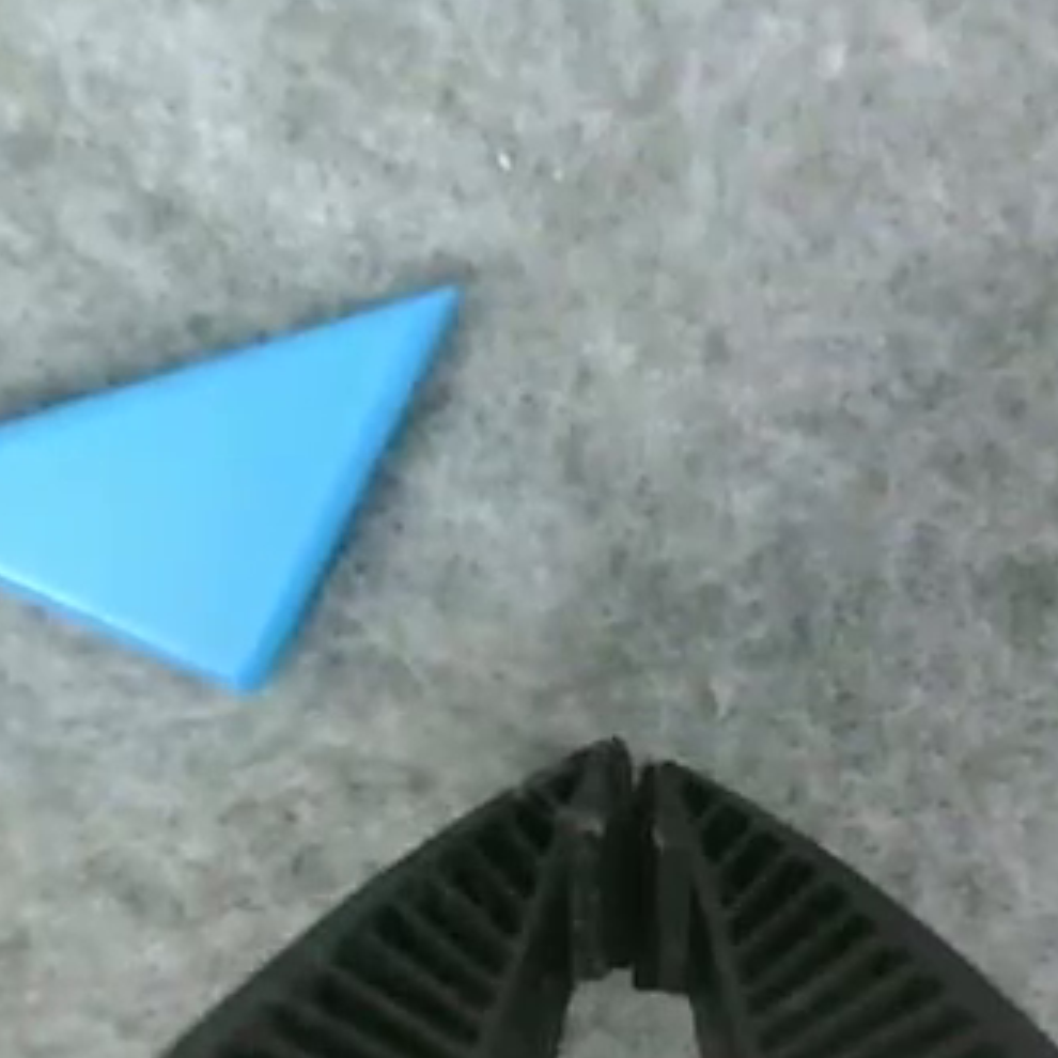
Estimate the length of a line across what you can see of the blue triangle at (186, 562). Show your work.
Real size ≈ 2.3 cm
Opposite edges: (132, 387), (224, 684)
Size in the image = √((224 − 132)² + (684 − 387)²) = 311 px
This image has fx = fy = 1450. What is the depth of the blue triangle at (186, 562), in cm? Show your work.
Distance = focal length × real size / size in the image = 1450 × 2.3 / 311 = 10.7 cm
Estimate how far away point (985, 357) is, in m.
0.120
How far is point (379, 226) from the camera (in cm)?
11.4
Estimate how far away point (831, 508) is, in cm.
12.0
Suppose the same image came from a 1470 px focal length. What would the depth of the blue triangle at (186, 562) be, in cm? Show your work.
Distance = focal length × real size / size in the image = 1470 × 2.3 / 311 = 10.9 cm
